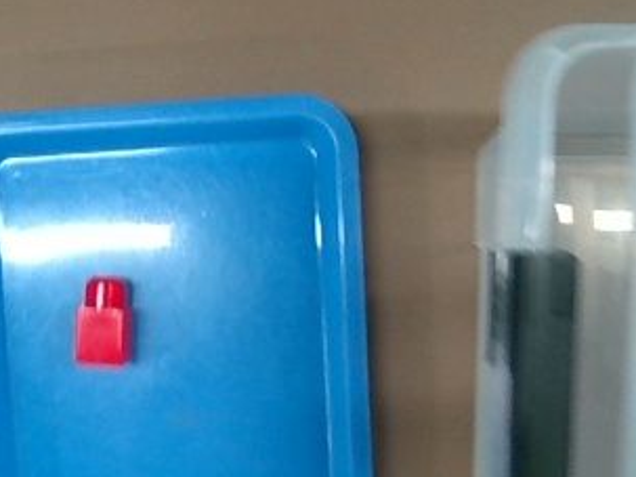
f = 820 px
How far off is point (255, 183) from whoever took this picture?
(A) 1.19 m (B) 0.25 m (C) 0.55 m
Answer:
C
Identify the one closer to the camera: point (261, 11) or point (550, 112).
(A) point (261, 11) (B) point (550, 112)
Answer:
B
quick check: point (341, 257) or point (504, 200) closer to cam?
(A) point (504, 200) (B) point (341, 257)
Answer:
A
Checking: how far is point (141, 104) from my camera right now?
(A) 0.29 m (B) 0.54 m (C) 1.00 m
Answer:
B
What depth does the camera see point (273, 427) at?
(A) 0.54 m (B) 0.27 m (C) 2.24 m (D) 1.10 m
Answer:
A
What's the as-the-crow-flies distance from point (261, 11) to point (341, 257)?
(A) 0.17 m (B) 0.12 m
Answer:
A
